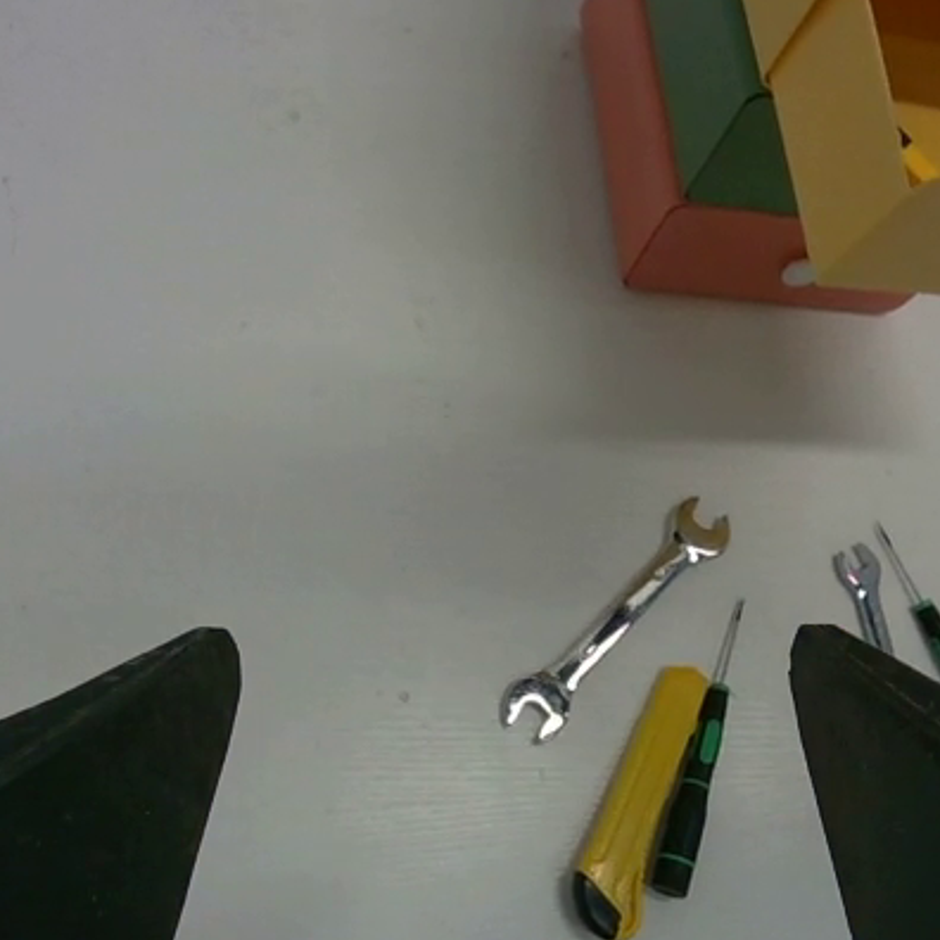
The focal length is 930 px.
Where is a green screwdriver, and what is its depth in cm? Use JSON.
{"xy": [696, 770], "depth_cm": 40.9}
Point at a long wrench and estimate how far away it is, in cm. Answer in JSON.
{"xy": [618, 623], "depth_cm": 43.1}
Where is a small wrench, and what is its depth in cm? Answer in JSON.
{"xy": [862, 596], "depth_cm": 48.2}
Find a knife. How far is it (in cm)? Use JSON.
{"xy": [634, 805], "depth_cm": 39.4}
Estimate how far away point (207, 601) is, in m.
0.376
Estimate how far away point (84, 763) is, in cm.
10.2
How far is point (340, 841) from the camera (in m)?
0.362
